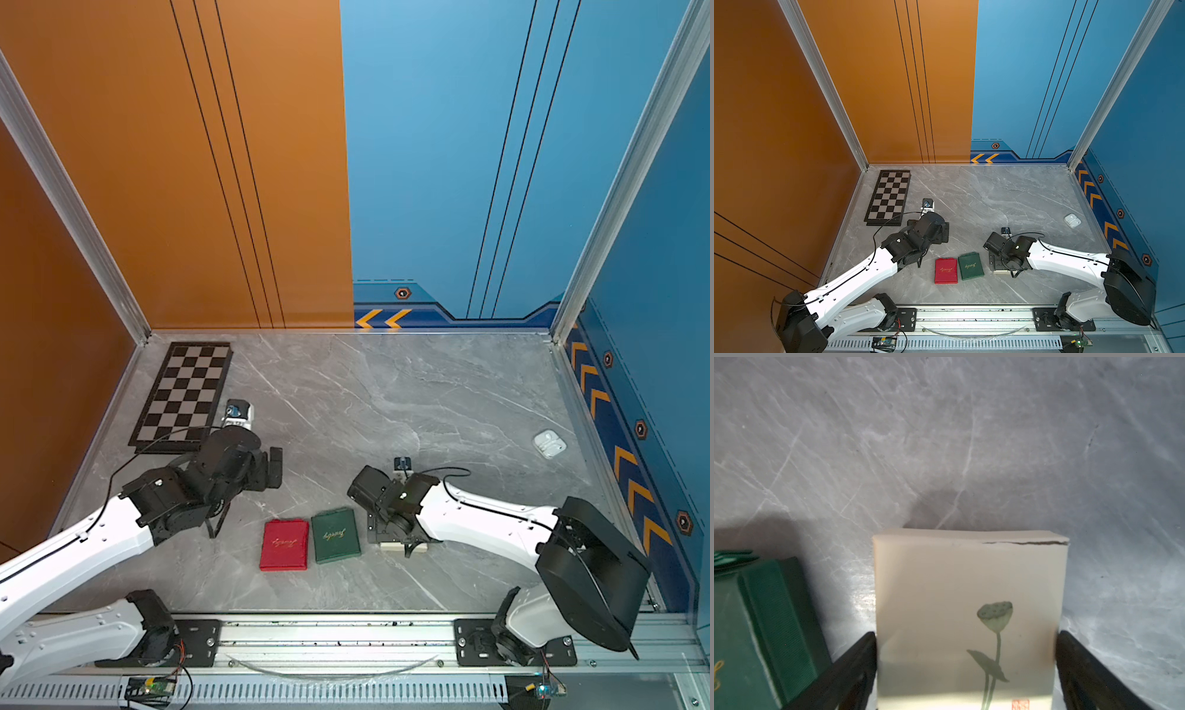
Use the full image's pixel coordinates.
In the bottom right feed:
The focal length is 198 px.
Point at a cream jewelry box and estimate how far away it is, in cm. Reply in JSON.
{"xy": [965, 577], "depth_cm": 8.1}
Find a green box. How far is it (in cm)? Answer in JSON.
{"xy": [752, 616], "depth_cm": 8.8}
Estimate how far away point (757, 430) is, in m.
0.112
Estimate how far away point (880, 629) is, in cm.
8.2
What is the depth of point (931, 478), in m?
0.118
